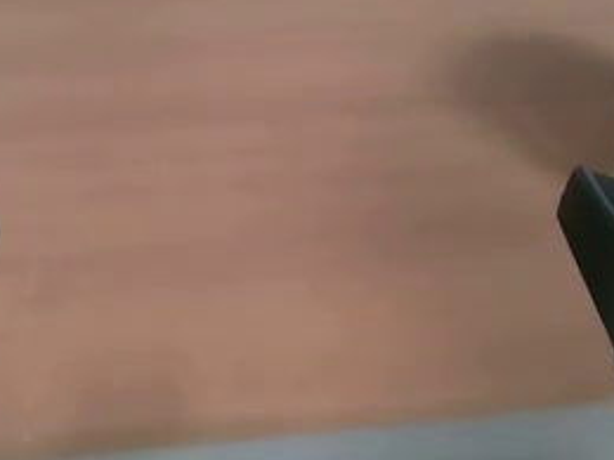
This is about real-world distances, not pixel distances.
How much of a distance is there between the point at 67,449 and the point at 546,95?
426 mm

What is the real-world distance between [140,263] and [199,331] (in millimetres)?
61

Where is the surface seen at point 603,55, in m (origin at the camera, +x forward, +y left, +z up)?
(0.637, -0.234, 0.139)

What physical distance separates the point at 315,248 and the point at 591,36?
36.6 centimetres

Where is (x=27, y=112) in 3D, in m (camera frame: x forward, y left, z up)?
(0.530, 0.198, 0.084)

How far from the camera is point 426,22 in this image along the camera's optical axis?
0.673 meters

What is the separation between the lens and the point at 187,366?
366mm

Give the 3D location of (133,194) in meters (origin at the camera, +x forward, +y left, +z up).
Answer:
(0.464, 0.106, 0.022)

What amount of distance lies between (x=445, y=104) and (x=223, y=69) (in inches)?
6.60

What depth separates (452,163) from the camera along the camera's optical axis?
50.7 cm

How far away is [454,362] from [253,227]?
13.8cm

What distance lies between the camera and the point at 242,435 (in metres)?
0.341

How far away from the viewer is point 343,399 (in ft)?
1.179

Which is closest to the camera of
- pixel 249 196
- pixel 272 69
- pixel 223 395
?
pixel 223 395

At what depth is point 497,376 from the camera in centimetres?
37.5

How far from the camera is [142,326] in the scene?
38.3cm

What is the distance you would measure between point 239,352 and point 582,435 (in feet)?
0.599

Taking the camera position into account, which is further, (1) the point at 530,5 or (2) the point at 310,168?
(1) the point at 530,5

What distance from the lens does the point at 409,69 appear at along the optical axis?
60.4 cm

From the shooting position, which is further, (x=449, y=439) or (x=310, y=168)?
(x=310, y=168)

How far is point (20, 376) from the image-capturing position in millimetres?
353

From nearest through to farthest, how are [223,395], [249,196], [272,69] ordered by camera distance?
1. [223,395]
2. [249,196]
3. [272,69]
